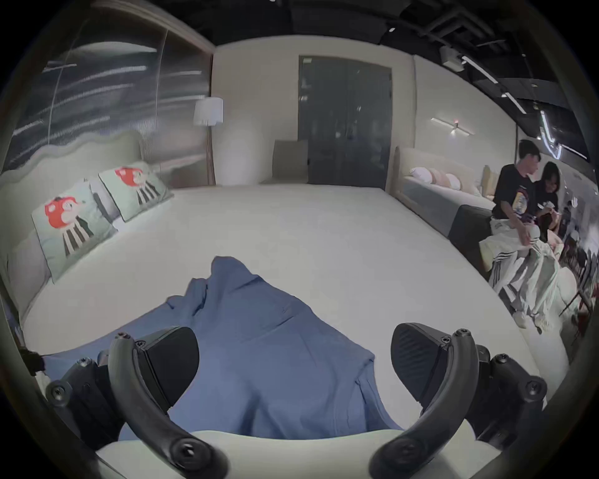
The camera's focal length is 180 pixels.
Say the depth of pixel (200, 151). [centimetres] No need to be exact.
Roughly 205 centimetres.
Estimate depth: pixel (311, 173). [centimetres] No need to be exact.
It's 259 centimetres away.
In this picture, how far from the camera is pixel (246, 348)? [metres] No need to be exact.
Looks like 0.21 metres.
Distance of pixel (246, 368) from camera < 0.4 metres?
yes
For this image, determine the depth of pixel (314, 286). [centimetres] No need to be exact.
I'd say 33 centimetres.
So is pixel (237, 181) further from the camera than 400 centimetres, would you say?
no
